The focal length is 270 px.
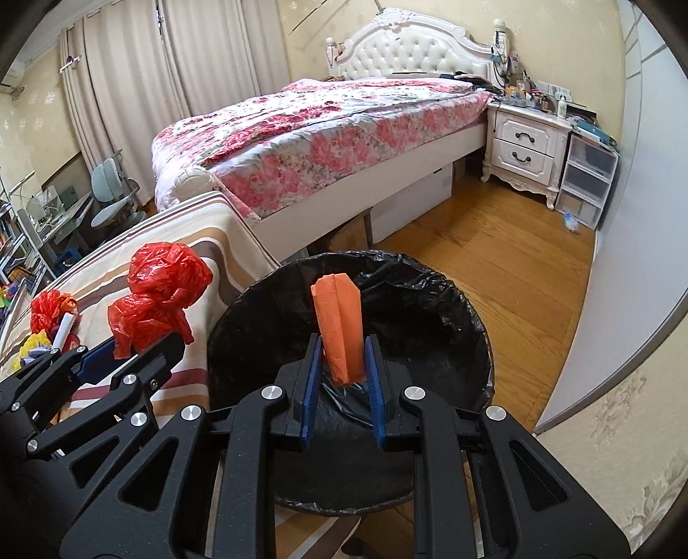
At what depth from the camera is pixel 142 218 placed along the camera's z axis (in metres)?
1.828

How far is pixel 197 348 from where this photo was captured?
16.3 centimetres

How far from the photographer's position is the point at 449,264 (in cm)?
105.1

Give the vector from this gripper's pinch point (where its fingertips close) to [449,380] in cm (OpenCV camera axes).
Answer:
(9.9, 6.2, 9.9)

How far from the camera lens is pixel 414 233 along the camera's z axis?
122.4 cm

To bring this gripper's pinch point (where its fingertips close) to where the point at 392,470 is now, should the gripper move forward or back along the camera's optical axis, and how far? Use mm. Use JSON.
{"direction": "forward", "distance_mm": 41}

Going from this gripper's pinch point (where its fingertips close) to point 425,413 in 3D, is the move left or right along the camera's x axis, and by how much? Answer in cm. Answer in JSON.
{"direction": "right", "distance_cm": 2.2}

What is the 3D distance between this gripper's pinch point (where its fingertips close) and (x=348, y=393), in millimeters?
194

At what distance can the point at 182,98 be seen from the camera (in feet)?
6.001

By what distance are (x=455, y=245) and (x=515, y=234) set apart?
0.362 m

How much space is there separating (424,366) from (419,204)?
3.647 feet

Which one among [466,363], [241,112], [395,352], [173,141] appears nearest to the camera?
[466,363]

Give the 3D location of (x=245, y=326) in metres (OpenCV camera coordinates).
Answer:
(-0.112, 0.055, 0.281)

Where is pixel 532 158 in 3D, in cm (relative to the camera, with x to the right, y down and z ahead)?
(108.6, -69.4, 113.8)

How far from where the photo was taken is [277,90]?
2.470 metres

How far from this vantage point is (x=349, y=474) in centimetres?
18.1

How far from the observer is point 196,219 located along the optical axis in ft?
0.997

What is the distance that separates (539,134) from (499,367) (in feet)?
4.205

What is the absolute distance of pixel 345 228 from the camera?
98.8 centimetres

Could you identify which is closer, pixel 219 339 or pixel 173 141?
pixel 219 339

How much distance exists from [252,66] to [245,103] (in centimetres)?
101.0

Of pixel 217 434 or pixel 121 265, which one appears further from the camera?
pixel 121 265

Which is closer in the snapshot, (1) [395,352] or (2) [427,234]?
(1) [395,352]

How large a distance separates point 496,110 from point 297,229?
1364 millimetres

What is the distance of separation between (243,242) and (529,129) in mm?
1589

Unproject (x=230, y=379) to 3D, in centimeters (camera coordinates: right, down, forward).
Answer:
(-12.2, 10.8, 24.9)

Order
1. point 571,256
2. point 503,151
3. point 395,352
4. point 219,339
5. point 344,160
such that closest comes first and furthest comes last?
point 219,339 → point 395,352 → point 344,160 → point 571,256 → point 503,151
